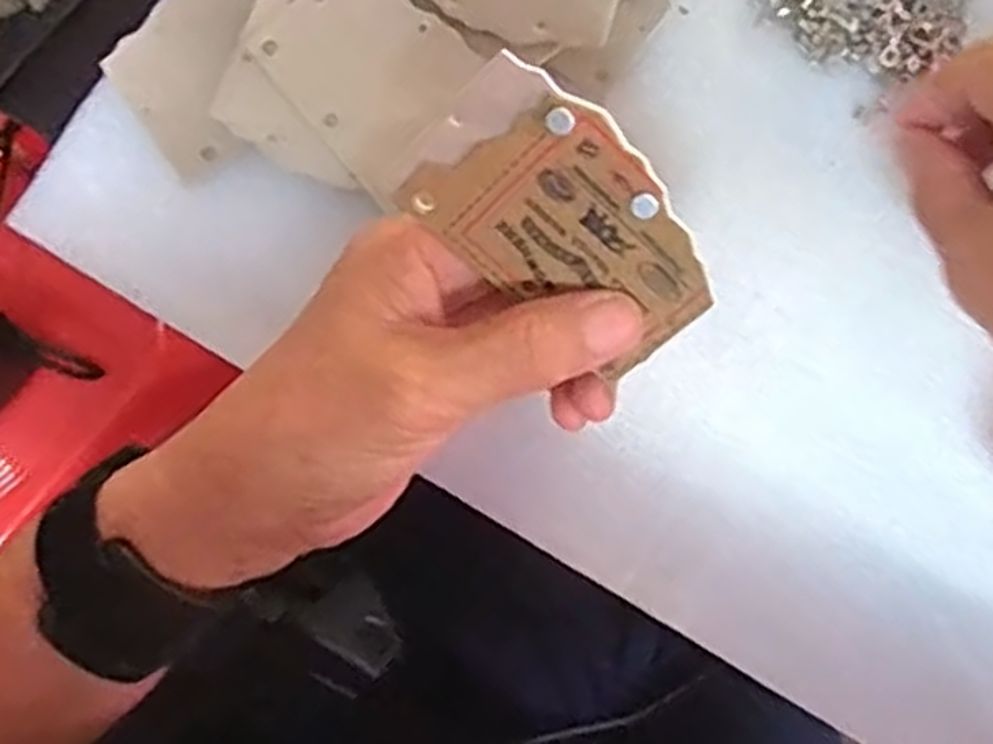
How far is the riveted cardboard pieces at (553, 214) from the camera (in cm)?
26.5
